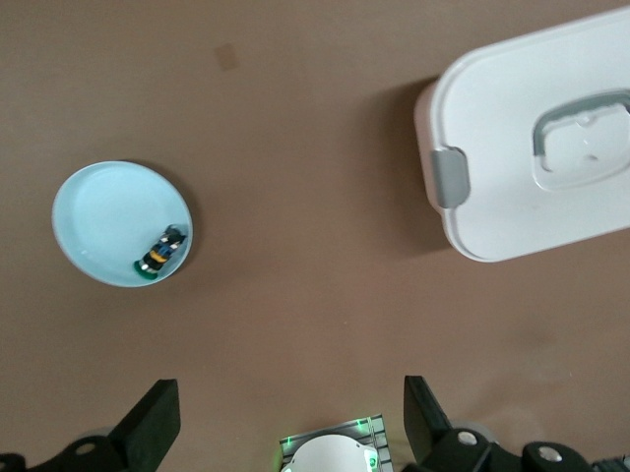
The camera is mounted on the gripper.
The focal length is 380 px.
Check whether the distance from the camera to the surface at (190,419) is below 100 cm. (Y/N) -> Y
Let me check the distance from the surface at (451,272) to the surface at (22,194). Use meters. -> 0.648 m
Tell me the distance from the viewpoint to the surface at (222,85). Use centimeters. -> 50.2 cm
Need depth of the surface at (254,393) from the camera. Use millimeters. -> 667 mm
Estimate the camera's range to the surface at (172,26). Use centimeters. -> 47.5 cm
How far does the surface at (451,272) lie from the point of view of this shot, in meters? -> 0.624 m
